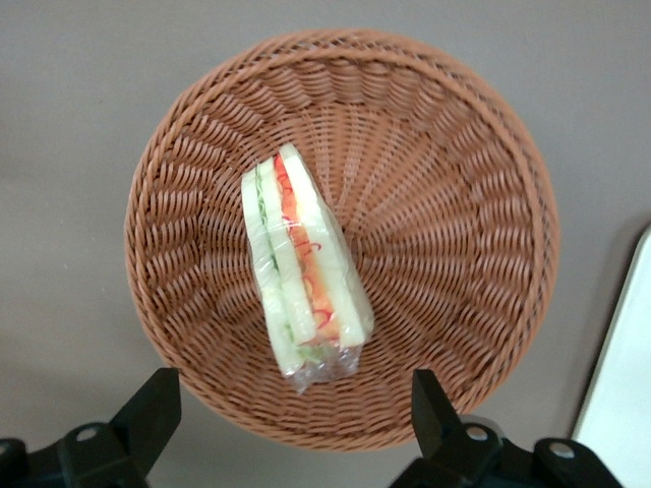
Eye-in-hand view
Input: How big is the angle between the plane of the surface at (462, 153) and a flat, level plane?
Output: roughly 63 degrees
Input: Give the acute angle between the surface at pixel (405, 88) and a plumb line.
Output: roughly 26 degrees
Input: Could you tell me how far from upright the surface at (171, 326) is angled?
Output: roughly 32 degrees
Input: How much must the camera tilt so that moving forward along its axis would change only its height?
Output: roughly 11 degrees
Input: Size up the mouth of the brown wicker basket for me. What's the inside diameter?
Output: roughly 27.3 centimetres
